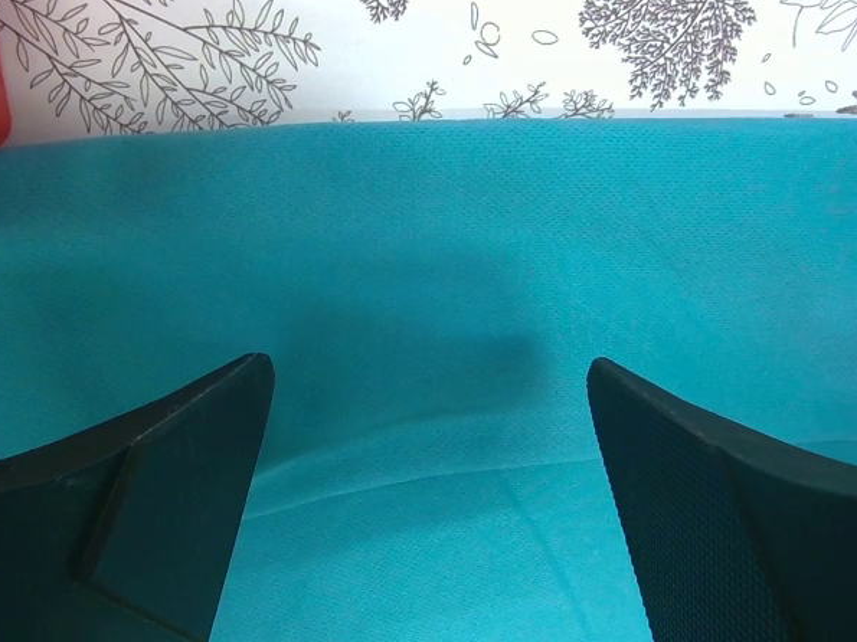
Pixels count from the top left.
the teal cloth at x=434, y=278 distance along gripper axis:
2.6 cm.
